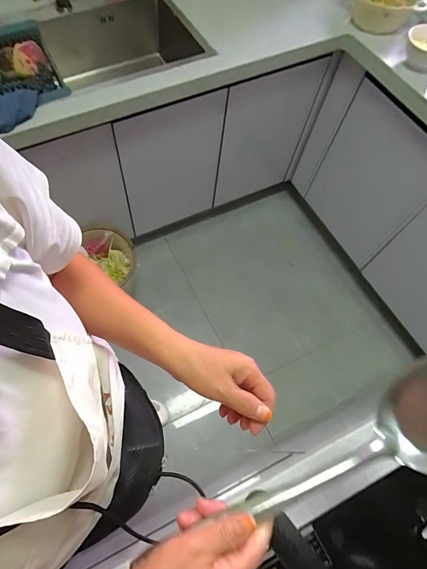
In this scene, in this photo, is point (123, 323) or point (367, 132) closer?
point (123, 323)

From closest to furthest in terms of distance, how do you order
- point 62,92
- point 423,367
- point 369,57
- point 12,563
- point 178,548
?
point 12,563
point 178,548
point 423,367
point 62,92
point 369,57

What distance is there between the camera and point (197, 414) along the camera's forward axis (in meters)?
2.179

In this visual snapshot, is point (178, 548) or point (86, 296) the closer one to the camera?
point (178, 548)

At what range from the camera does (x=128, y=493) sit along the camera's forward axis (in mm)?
418

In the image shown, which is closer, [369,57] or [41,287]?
[41,287]

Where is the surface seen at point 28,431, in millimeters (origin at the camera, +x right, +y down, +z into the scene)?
(-130, 103, 231)

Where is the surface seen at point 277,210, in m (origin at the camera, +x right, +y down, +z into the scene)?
(0.308, -0.367, 1.763)

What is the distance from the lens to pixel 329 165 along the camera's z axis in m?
1.524

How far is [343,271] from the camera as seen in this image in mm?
1615

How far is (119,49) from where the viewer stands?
1.177m

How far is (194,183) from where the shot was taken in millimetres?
1481

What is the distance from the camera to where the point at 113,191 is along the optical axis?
4.340ft

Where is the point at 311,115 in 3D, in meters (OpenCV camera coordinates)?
(0.385, -0.684, 1.445)

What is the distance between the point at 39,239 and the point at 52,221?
26mm

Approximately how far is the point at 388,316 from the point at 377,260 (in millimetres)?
251

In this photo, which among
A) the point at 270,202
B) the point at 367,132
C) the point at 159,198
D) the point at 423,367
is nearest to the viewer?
the point at 423,367

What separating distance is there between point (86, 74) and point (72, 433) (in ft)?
4.254

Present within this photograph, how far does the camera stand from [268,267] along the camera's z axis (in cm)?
165.5

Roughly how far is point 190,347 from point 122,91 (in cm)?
80.9

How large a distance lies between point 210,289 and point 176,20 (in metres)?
1.012

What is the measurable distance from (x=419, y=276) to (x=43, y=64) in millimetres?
1514

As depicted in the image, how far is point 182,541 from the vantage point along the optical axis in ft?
0.910
